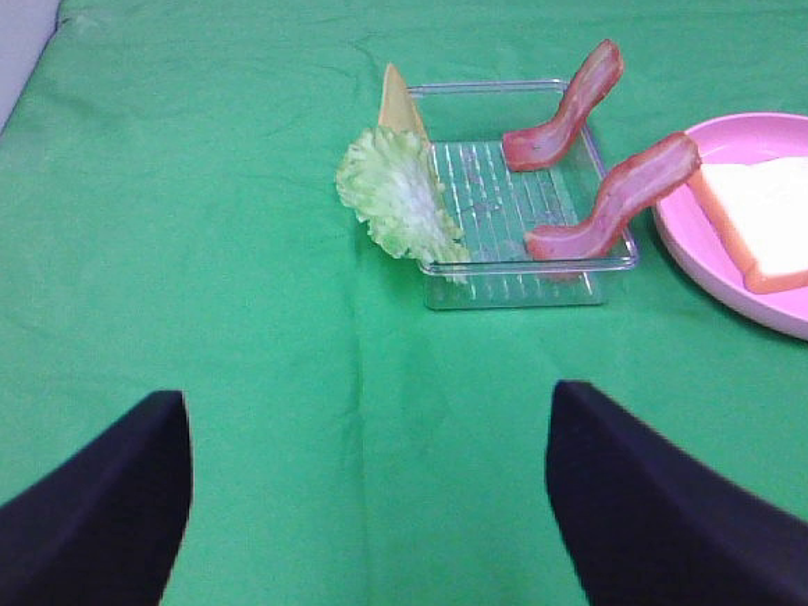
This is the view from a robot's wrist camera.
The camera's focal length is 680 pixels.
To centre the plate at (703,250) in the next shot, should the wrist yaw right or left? Right
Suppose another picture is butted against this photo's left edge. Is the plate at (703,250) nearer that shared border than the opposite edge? No
